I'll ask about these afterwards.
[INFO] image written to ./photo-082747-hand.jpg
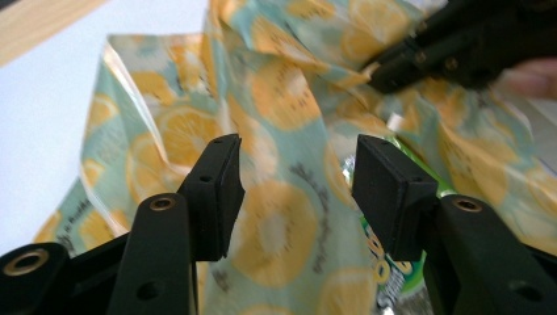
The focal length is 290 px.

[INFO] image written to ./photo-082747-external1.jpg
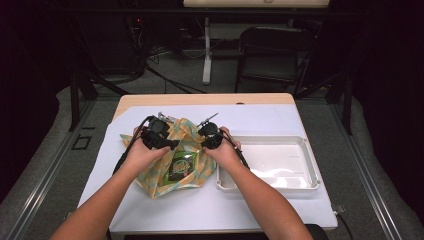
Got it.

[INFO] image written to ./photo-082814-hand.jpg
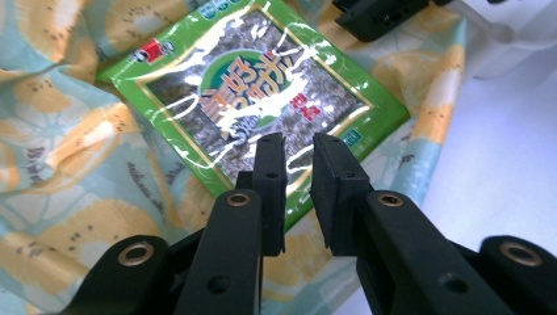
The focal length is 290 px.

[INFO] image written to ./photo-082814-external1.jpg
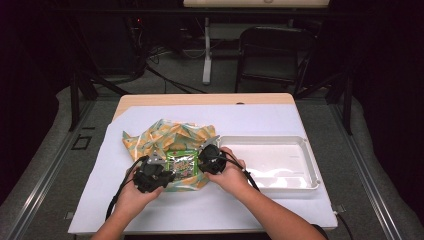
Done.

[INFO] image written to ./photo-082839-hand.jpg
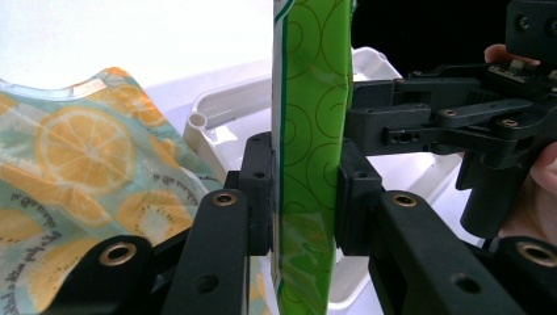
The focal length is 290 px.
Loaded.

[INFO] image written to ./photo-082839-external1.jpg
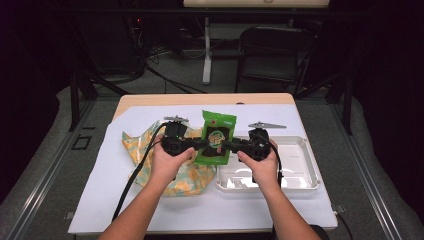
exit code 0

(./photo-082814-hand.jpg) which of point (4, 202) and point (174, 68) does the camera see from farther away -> point (174, 68)
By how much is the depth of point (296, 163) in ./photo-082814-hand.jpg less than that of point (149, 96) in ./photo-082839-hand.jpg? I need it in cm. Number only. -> 12.9
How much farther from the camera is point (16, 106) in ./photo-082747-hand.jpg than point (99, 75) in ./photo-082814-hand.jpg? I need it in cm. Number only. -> 9.3
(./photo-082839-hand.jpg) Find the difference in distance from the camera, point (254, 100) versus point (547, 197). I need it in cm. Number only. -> 14.8
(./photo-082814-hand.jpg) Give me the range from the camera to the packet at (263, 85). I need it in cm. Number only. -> 15.2
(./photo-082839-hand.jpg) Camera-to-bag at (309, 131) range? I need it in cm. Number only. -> 8.3
